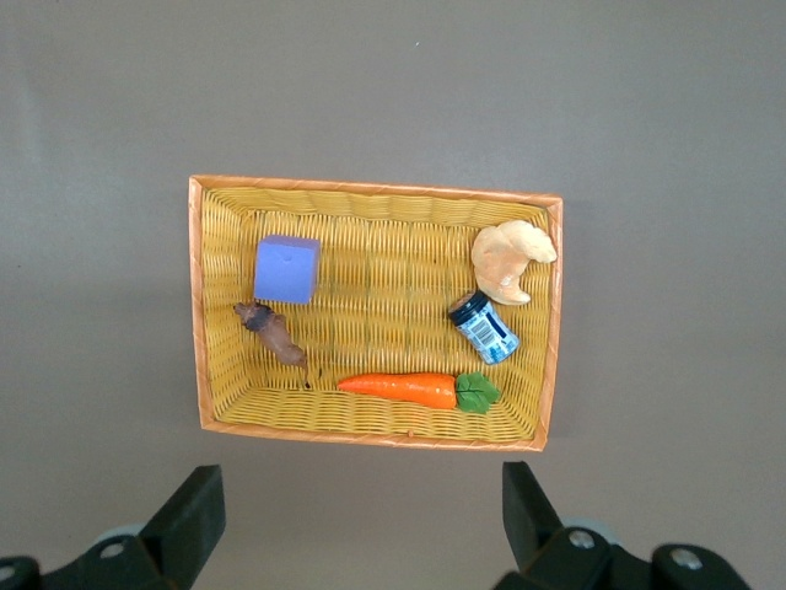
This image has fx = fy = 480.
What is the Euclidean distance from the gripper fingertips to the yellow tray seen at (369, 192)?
14.5 inches
